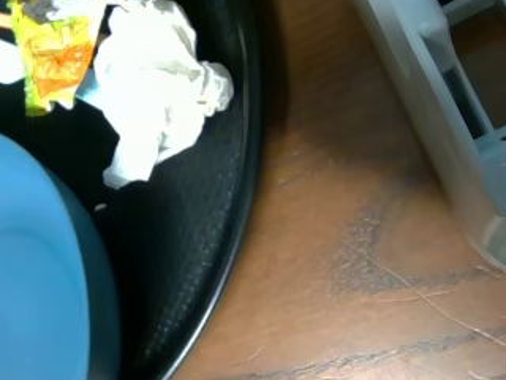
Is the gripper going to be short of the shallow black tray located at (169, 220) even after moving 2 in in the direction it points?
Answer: yes
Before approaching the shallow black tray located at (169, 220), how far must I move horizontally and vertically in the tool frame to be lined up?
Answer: 1.5 in to the left and 1.9 in down
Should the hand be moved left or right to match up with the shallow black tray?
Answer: left
